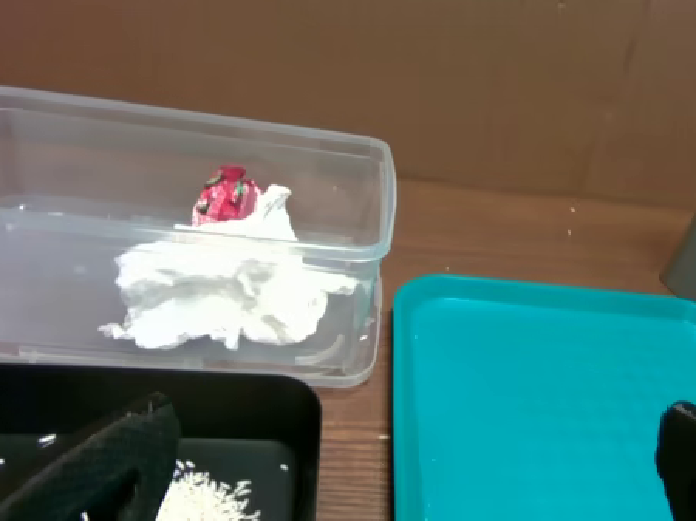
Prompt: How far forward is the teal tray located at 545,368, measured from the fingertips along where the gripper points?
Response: about 21.6 centimetres

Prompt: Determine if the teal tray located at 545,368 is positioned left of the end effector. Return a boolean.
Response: false

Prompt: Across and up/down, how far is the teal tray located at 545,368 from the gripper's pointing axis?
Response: right 9.0 centimetres, down 16.9 centimetres

